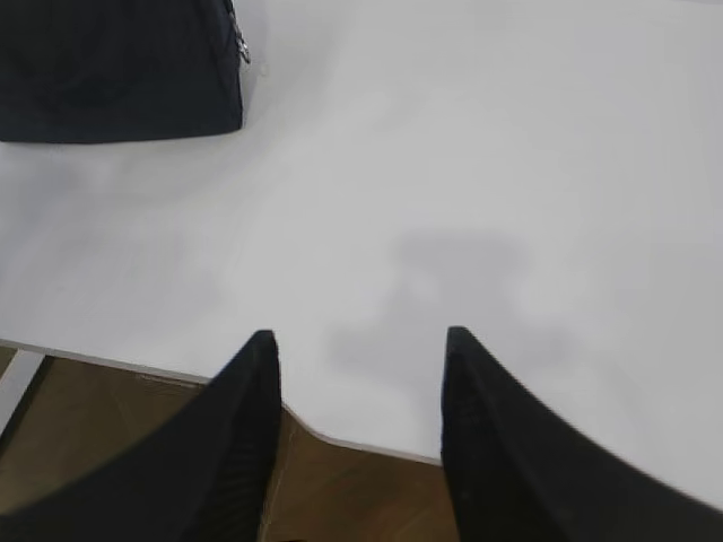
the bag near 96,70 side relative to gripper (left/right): left
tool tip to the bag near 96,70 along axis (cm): 38.5
